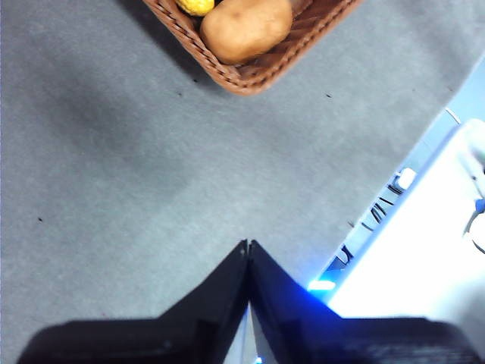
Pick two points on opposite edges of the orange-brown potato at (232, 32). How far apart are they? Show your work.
Real size ≈ 10.0 cm
Opposite edges: (200, 32), (289, 32)
Size in the image = 289 − 200 = 89 px
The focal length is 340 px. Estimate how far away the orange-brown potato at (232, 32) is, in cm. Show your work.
Distance from the camera = focal length × real size ÷ size in the image = 340 × 10.0 ÷ 89 = 38.2 cm
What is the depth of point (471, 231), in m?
0.430
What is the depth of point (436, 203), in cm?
43.1
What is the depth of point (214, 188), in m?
0.381
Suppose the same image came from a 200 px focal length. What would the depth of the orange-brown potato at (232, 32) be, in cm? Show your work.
Distance from the camera = focal length × real size ÷ size in the image = 200 × 10.0 ÷ 89 = 22.5 cm
